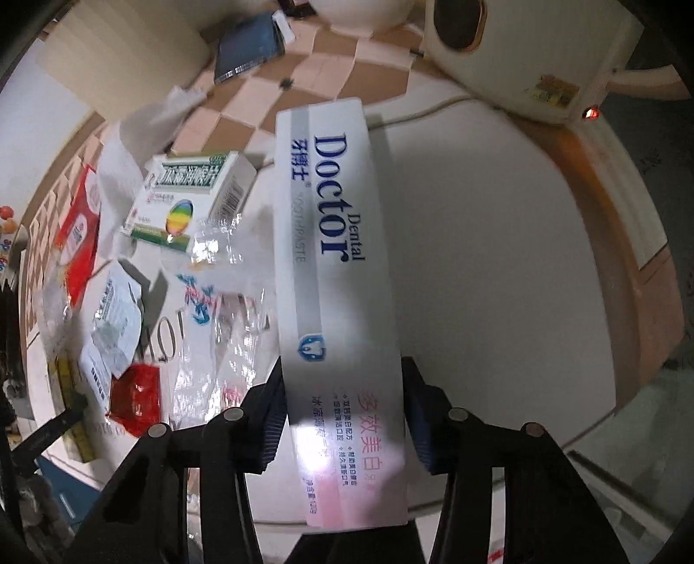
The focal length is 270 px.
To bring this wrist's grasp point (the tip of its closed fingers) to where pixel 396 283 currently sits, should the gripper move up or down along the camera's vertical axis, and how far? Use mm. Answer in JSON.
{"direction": "up", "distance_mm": 39}

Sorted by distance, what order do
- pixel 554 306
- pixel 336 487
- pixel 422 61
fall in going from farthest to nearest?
pixel 422 61 > pixel 554 306 > pixel 336 487

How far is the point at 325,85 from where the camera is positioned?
0.539 ft

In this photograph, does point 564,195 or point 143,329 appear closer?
point 564,195

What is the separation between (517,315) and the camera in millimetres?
125

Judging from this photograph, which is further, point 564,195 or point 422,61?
point 422,61

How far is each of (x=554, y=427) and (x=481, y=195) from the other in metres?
0.15

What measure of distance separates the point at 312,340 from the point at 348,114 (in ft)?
0.35

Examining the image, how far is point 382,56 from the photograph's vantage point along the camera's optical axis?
161 mm

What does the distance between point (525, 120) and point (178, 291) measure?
270 mm

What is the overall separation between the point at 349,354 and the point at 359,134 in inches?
3.79

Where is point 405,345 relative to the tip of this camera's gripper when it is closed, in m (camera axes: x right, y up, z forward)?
(0.027, 0.008, 0.003)

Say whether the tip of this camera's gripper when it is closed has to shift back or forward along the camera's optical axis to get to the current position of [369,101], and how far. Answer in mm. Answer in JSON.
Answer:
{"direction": "forward", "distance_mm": 26}

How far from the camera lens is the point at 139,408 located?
0.15 m

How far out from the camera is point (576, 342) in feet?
0.38

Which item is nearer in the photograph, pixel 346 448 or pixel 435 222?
pixel 346 448

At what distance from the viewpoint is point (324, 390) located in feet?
0.30

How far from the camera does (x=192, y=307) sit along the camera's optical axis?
0.15 metres

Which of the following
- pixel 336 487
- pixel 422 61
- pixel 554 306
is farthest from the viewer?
pixel 422 61

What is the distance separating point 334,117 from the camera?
11.4 cm

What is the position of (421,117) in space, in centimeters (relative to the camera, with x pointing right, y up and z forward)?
(4.8, 11.1, 14.7)

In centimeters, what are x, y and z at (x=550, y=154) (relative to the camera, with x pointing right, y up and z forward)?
(13.8, 9.1, 13.0)

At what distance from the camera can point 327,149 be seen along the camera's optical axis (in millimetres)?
111

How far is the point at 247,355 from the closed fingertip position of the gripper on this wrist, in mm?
60

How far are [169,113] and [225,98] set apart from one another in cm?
6.4

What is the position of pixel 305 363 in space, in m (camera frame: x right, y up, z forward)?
(-0.016, -0.027, 0.095)
